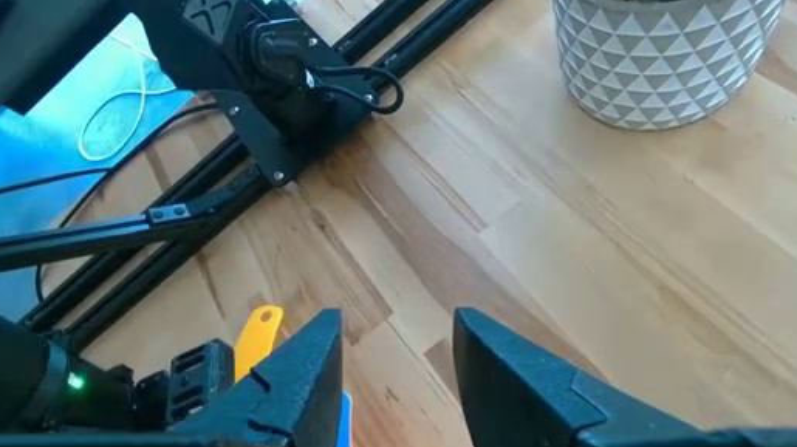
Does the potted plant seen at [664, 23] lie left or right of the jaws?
right

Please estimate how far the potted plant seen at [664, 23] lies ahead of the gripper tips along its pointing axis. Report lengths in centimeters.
20.0 centimeters

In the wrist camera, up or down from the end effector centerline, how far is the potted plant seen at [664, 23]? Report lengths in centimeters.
up by 7.2 centimeters

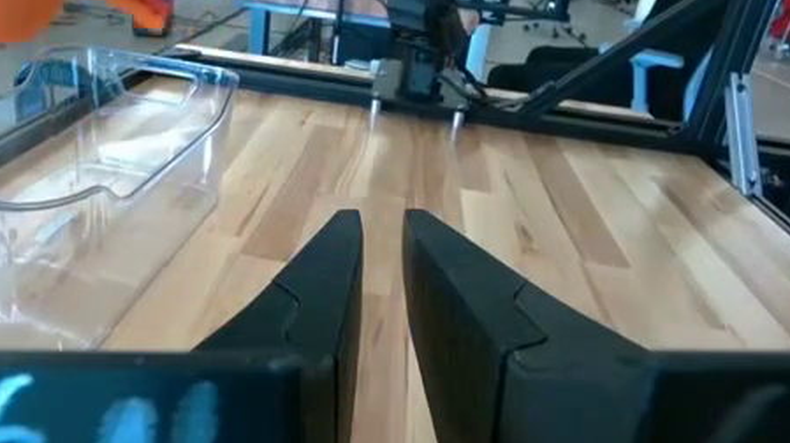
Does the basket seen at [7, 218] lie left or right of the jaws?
left

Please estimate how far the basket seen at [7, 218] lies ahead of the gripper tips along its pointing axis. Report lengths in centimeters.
13.3 centimeters

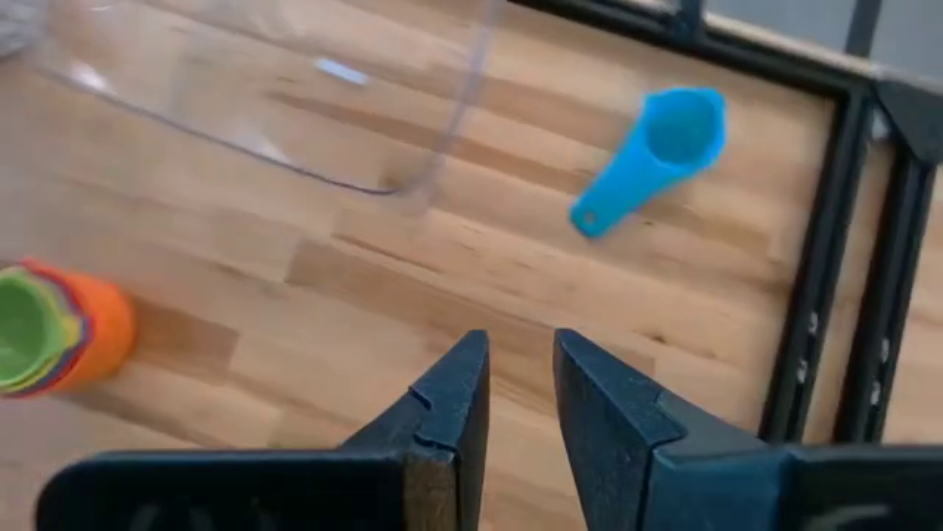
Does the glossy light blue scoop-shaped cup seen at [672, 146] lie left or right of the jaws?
right

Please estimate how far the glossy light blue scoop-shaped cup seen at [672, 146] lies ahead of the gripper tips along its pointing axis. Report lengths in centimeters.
26.8 centimeters

